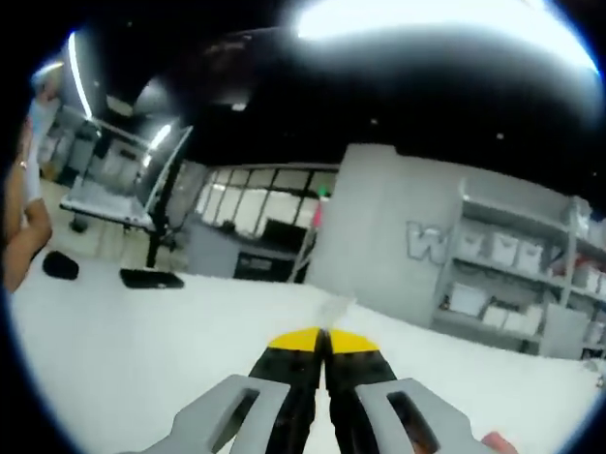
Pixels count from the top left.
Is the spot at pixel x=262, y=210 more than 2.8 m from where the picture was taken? yes
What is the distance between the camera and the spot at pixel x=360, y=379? 5.9 cm, roughly.
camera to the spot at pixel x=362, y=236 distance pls The spot at pixel x=362, y=236 sits about 261.9 cm away.
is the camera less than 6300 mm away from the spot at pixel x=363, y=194 yes
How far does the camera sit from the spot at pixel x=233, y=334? 34.9 cm, roughly.
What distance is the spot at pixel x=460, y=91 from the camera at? Maybe 133.9 cm.
